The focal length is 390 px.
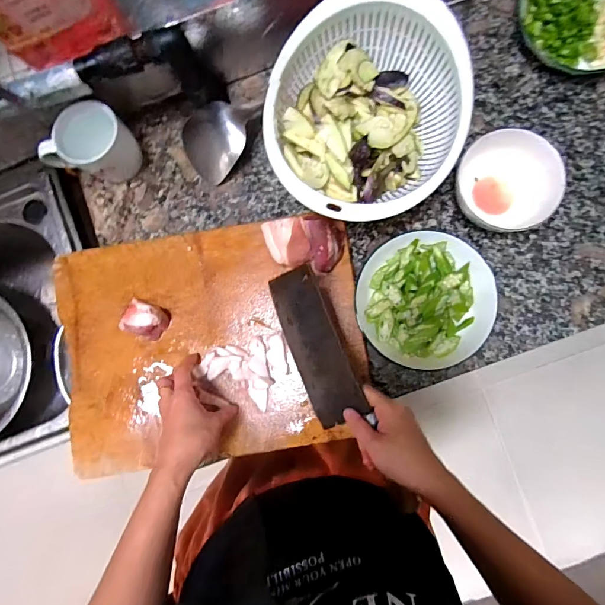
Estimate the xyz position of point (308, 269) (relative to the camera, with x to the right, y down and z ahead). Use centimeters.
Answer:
(0.7, -3.5, 41.6)

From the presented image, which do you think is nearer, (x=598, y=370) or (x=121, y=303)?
(x=121, y=303)

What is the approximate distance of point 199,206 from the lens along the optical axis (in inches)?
21.68

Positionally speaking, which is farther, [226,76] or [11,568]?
[11,568]

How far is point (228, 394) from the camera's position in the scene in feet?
1.66

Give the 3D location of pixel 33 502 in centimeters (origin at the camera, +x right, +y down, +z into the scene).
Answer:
(-135.4, 101.2, 205.0)

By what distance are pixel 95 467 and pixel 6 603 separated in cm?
205.6

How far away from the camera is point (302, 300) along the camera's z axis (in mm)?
430

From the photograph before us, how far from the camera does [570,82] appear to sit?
1.682 feet

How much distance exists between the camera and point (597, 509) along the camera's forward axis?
4.355 ft

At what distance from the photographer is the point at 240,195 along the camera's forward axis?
1.789ft

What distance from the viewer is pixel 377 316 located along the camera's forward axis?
484 millimetres

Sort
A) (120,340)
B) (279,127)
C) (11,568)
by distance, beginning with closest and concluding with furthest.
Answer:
(279,127) < (120,340) < (11,568)

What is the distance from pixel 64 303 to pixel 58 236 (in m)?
0.11

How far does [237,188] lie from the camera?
0.55 meters

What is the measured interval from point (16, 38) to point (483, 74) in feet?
1.80

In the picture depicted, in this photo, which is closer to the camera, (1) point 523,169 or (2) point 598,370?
(1) point 523,169

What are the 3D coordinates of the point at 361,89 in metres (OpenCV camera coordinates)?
(0.076, -0.272, 0.493)

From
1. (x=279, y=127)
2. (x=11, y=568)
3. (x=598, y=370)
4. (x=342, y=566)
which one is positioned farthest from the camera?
(x=11, y=568)

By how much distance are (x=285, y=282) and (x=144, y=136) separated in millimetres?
311

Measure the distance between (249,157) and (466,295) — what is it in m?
0.35

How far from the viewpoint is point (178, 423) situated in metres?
0.42

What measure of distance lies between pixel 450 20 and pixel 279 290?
360mm
